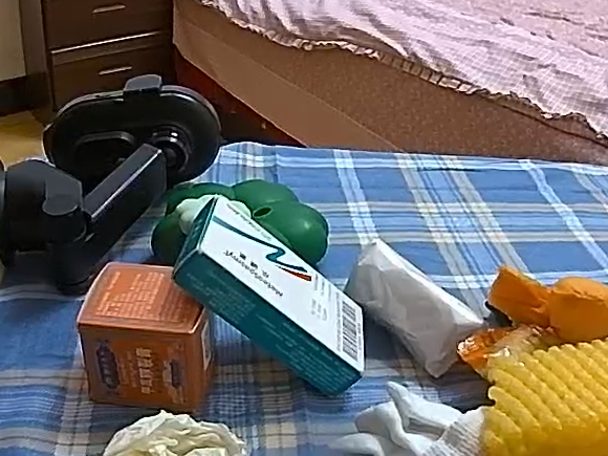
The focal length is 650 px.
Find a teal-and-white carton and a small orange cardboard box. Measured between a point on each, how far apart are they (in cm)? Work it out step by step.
Teal-and-white carton: at (272, 307), depth ~ 25.1 cm
Small orange cardboard box: at (146, 349), depth ~ 24.5 cm
Gap across the image ~ 5.1 cm
Depth gap = 25.1 - 24.5 = 0.6 cm
Total distance = sqrt(gap across the image**2 + depth gap**2) = sqrt(5.1**2 + 0.6**2) = 5.1 cm
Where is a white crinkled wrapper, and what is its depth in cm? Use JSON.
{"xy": [411, 307], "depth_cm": 29.0}
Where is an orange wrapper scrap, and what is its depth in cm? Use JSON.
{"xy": [558, 307], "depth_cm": 25.6}
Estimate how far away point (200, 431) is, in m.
0.215
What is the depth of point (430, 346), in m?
0.283
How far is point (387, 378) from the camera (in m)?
0.286
